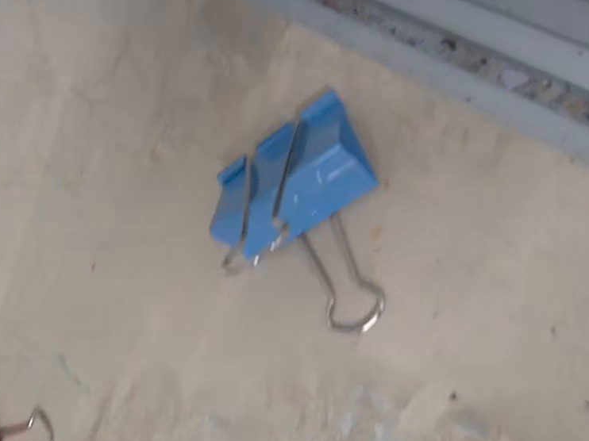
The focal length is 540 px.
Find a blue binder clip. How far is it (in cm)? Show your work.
Location: (286, 190)
Edge pixels: (263, 141), (352, 332)
Size in the image = sqrt((352 - 263)^2 + (332 - 141)^2) = 211 px
Real size: about 6.8 cm
Depth = focal length * real size / size in the image = 540 * 6.8 / 211 = 17.4 cm
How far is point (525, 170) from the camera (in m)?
0.155
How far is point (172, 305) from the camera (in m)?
0.219
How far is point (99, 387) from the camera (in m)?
0.241
